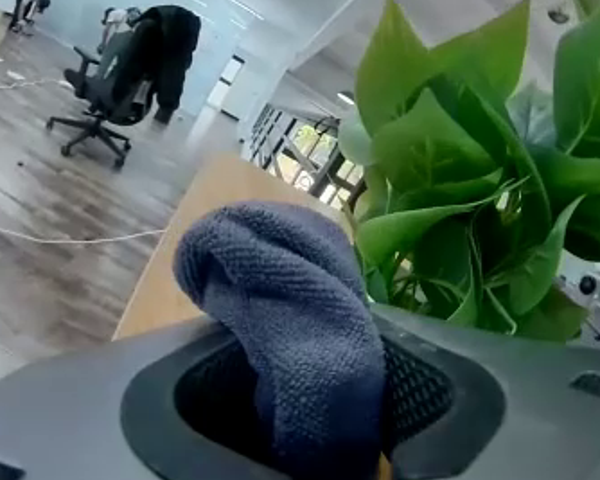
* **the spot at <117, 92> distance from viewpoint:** 4.4 feet
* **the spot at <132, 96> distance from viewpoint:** 4.7 feet
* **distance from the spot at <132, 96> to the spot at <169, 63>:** 1.1 feet
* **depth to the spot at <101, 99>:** 4.4 feet
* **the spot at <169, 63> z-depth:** 4.5 feet
